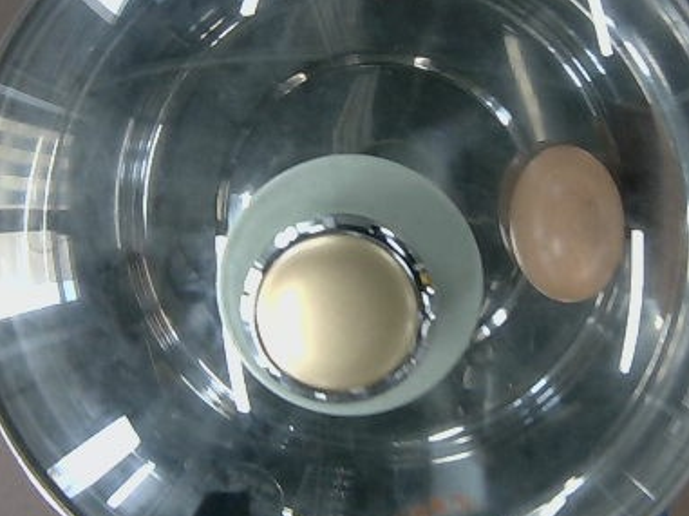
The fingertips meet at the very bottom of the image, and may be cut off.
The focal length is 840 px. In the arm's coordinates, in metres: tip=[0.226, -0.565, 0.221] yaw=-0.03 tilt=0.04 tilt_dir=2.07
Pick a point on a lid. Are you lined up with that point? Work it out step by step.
Lid: at (333, 314)
Where the gripper would land: (479, 326)
Gap right in the picture: about -0.034 m
Gap up in the picture: about 0.032 m
Picture right, in the arm's axes = (cos(yaw), sin(yaw)) = (cos(-0.03), sin(-0.03)) = (1.000, -0.030)
Picture up, in the arm's axes = (-sin(yaw), cos(yaw)) = (0.030, 1.000)
Move = gap right * picture right + gap up * picture up = -0.034 * (1.000, -0.030) + 0.032 * (0.030, 1.000) = (-0.033, 0.033) m
Goal = tip + move = (0.226, -0.565) + (-0.033, 0.033) = (0.193, -0.532) m
Distance to move = sqrt((-0.033)^2 + 0.033^2) = 0.047 m
Lined up (within 0.02 m)? 0.047 >= 0.02, so no
